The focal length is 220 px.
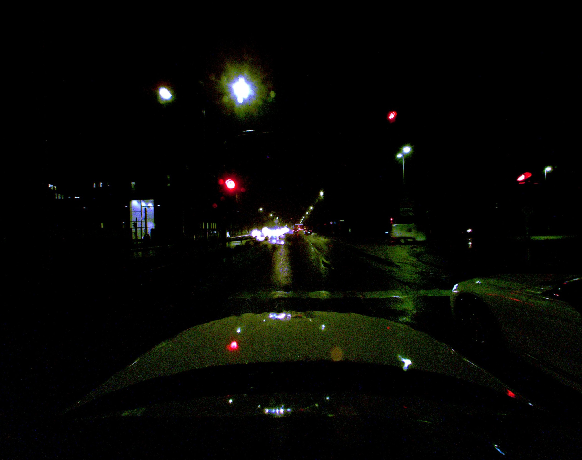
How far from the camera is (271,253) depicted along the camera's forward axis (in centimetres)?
1420

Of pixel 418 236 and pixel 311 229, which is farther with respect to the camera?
pixel 311 229

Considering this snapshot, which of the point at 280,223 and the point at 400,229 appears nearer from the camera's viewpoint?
the point at 400,229

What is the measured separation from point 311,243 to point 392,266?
493 inches

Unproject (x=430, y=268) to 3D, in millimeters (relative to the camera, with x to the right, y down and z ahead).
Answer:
(5062, 1456, 8125)

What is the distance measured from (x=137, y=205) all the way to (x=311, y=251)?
25333 mm

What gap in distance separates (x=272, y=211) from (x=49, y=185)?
43.0m

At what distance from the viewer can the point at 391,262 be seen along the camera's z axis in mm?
9664

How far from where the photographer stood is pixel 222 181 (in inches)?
346

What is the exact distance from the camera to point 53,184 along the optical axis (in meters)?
2.99

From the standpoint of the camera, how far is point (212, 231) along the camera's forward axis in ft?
203

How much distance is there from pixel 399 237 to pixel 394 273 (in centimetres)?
1352

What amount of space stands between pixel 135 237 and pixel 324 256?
2628 centimetres

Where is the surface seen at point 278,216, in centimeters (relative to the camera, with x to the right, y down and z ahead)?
(-314, -238, 4210)

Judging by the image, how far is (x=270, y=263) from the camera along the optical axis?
9.97m

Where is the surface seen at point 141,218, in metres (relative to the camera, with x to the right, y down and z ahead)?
(-19.89, -1.31, 28.19)

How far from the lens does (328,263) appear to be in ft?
31.9

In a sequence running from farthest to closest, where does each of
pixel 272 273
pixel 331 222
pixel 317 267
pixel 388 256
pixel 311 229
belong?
pixel 311 229
pixel 331 222
pixel 388 256
pixel 317 267
pixel 272 273

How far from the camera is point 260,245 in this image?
1632 centimetres

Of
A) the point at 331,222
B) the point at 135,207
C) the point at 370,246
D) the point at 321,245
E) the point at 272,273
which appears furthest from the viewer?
the point at 331,222

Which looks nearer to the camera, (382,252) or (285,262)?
(285,262)

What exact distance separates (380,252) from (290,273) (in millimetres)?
7948

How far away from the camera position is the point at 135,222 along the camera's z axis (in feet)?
88.4
